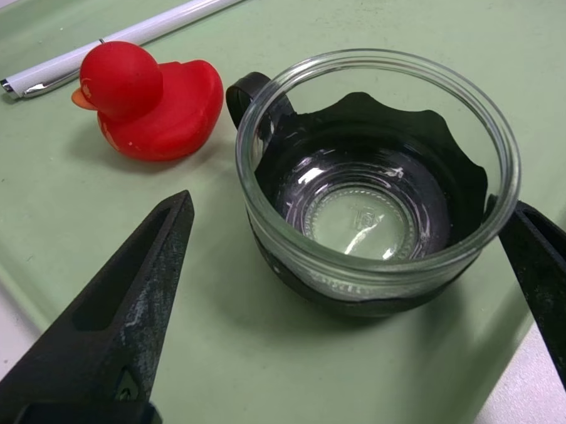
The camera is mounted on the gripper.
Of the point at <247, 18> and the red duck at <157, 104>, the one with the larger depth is the point at <247, 18>.
